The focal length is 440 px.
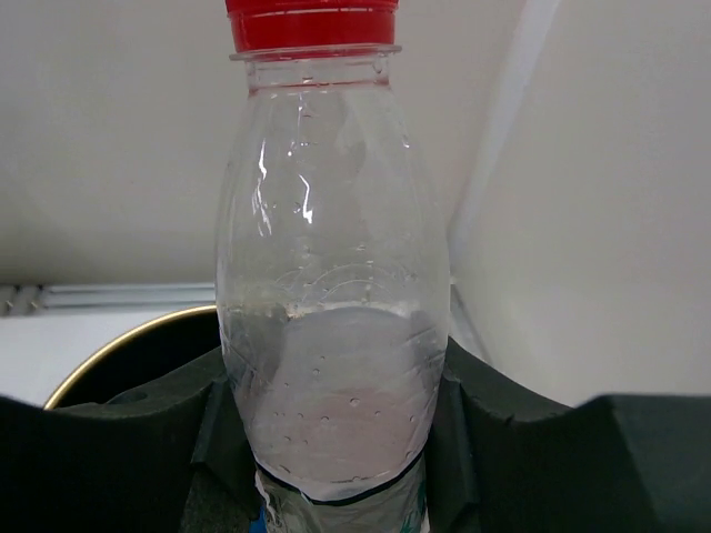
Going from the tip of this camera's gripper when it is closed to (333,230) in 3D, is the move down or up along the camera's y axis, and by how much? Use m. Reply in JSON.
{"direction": "up", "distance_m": 0.025}

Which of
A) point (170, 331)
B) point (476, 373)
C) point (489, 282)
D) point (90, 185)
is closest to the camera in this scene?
point (476, 373)

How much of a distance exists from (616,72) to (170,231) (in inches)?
23.89

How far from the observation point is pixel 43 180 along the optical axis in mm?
562

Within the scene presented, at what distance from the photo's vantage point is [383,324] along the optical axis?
84 mm

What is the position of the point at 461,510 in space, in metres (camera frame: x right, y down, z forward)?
(0.016, 0.042, 0.073)

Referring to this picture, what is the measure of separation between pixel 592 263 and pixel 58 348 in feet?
2.218

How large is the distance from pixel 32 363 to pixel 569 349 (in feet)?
2.197

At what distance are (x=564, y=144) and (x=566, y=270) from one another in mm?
151

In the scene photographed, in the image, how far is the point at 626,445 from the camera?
3.2cm

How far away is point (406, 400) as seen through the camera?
0.288ft

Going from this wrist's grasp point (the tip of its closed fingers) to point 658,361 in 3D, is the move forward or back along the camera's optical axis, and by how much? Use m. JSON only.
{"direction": "forward", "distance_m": 0.250}

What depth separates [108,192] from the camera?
0.590 m

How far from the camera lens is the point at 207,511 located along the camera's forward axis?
79mm

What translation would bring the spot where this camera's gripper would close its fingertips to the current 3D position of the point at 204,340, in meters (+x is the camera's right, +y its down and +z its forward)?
(-0.119, 0.041, 0.189)

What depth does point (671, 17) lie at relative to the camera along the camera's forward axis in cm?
38.4

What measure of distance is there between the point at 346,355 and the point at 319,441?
1.9 centimetres

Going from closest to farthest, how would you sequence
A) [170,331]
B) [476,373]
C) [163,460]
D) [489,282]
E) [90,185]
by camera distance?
1. [163,460]
2. [476,373]
3. [170,331]
4. [90,185]
5. [489,282]

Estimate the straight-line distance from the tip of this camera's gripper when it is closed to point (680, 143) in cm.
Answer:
38.3

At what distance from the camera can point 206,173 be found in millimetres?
602

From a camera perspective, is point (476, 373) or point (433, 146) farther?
point (433, 146)

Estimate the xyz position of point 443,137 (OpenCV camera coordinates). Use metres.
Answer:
(0.116, -0.187, 0.646)

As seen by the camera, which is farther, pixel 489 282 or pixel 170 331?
pixel 489 282

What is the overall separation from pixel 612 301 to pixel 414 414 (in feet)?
1.440

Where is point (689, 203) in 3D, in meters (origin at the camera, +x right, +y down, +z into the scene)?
(0.278, -0.051, 0.370)

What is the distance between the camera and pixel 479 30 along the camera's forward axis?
1.808 feet
